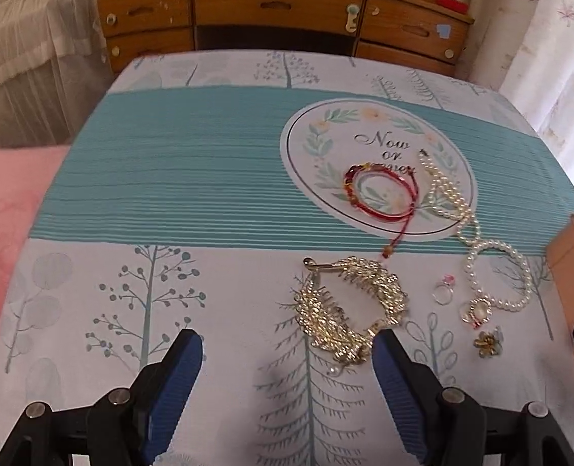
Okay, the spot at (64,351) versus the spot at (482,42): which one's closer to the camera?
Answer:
the spot at (64,351)
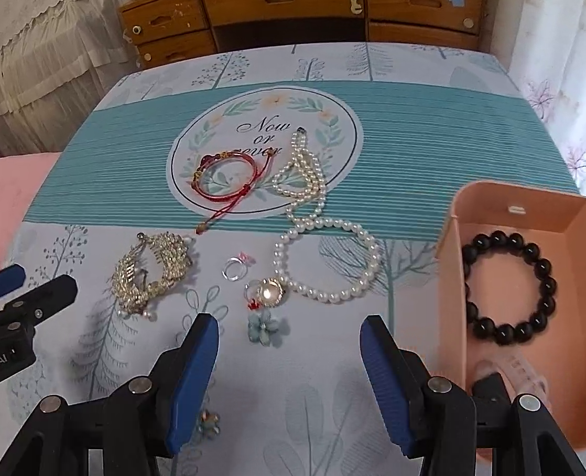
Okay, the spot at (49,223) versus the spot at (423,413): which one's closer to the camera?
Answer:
the spot at (423,413)
